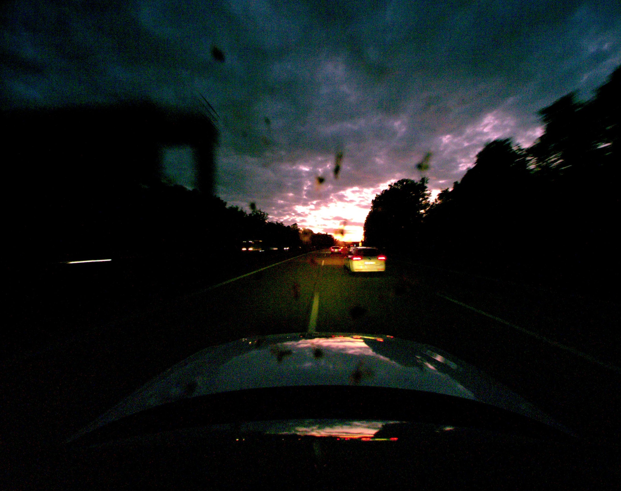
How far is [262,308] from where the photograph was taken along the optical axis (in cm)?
566

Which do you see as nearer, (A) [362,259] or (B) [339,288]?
(B) [339,288]

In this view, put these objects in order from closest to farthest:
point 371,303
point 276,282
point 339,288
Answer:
point 371,303, point 339,288, point 276,282

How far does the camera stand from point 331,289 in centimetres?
797

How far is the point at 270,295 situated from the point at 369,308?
3.18 metres

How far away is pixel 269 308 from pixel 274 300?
680mm

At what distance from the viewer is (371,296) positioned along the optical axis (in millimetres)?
6768

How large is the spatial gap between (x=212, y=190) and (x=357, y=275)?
882 cm

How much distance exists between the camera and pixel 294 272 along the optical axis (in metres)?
13.6

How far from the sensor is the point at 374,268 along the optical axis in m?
9.92

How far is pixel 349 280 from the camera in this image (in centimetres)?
983

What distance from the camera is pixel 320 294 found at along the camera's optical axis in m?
7.12

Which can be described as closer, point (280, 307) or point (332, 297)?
point (280, 307)

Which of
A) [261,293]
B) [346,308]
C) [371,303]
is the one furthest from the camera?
[261,293]

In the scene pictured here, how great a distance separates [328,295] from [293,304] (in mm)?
1359

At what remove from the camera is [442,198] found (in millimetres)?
72256

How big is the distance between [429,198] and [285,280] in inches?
3179

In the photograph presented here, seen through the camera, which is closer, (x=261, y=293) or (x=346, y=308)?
(x=346, y=308)

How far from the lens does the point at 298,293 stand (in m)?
7.43

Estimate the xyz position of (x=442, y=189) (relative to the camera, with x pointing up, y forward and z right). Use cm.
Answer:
(1695, 7327, 4022)

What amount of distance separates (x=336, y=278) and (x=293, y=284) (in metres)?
2.31

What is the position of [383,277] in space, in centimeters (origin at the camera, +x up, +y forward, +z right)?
(-152, 1081, 320)

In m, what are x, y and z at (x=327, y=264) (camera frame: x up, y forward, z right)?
(-1.62, 19.27, 1.06)
